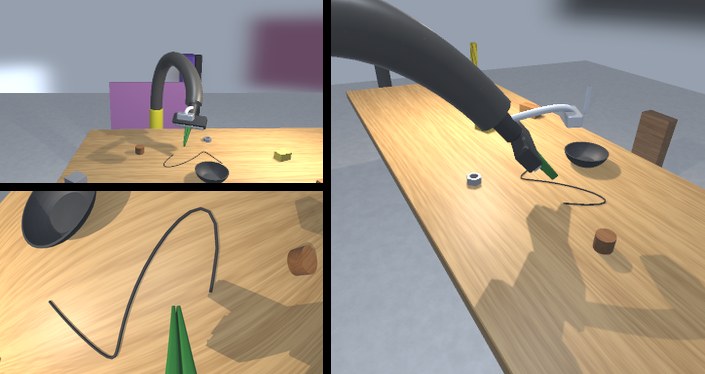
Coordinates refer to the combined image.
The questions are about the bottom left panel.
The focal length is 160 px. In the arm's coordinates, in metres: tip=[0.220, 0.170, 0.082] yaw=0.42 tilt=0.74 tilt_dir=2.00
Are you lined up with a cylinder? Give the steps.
Cylinder: at (302, 261)
Going straight down, the gripper lands at: (172, 305)
Error right in the picture ≈ 0.160 m
Error up in the picture ≈ 0.047 m
Picture right, in the arm's axes = (cos(yaw), sin(yaw)) = (cos(0.42), sin(0.42)) = (0.913, 0.408)
Picture up, in the arm's axes = (-sin(yaw), cos(yaw)) = (-0.408, 0.913)
Move = error right × picture right + error up × picture up = 0.160 × (0.913, 0.408) + 0.047 × (-0.408, 0.913) = (0.127, 0.108) m
New position = tip + move = (0.220, 0.170) + (0.127, 0.108) = (0.347, 0.278) m
Length of the move = √(0.127² + 0.108²) = 0.167 m
Lined up (within 0.02 m)? 0.167 ≥ 0.02, so no
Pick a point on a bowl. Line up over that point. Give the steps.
Bowl: at (55, 216)
Going straight down, the gripper lands at: (172, 305)
Error right in the picture ≈ -0.157 m
Error up in the picture ≈ 0.117 m
Picture right, in the arm's axes = (cos(yaw), sin(yaw)) = (cos(0.42), sin(0.42)) = (0.913, 0.408)
Picture up, in the arm's axes = (-sin(yaw), cos(yaw)) = (-0.408, 0.913)
Move = error right × picture right + error up × picture up = -0.157 × (0.913, 0.408) + 0.117 × (-0.408, 0.913) = (-0.191, 0.043) m
New position = tip + move = (0.220, 0.170) + (-0.191, 0.043) = (0.029, 0.213) m
Length of the move = √((-0.191)² + 0.043²) = 0.196 m
Lined up before moving (within 0.02 m)? 0.196 ≥ 0.02, so no
